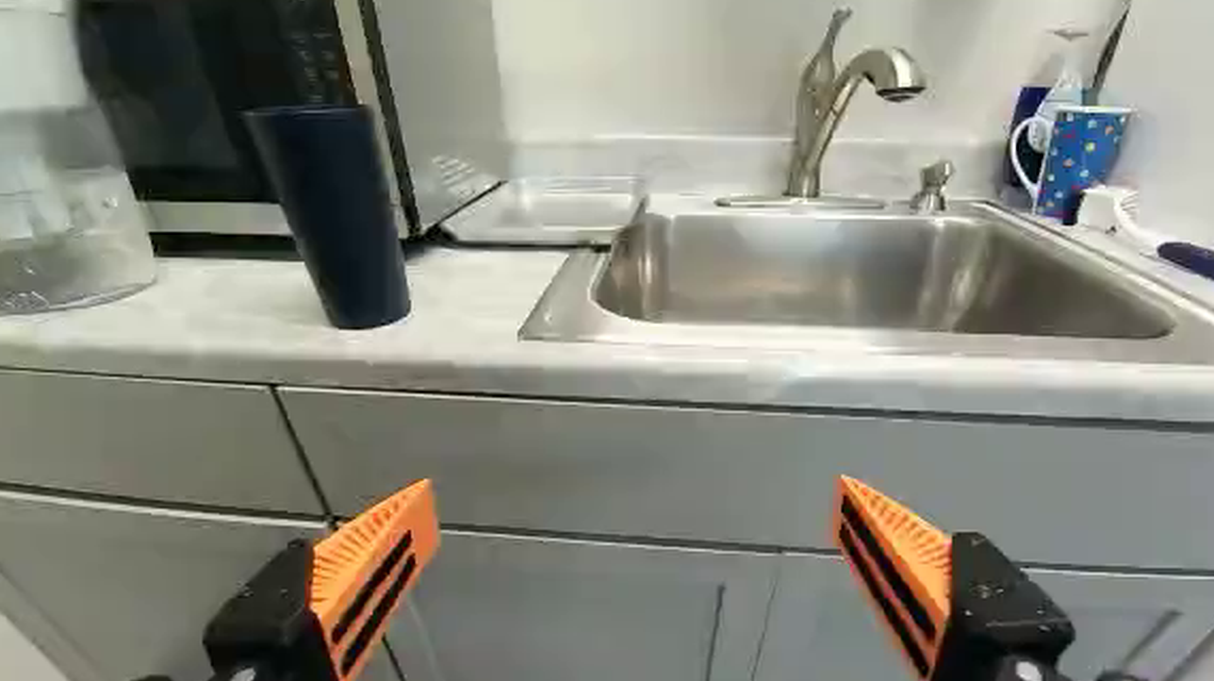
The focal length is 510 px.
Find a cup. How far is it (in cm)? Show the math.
Pixel: (1087, 135)
Opposite edges: (1071, 105), (1071, 216)
Size in the image = 216 - 105 = 111 px
True size ≈ 14.7 cm
Distance from the camera = focal length · true size / size in the image = 510 · 14.7 / 111 = 67.5 cm
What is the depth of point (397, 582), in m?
0.157
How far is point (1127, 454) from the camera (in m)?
0.399
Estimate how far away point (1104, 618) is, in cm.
50.1
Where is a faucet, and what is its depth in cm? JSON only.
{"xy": [893, 73], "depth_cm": 54.5}
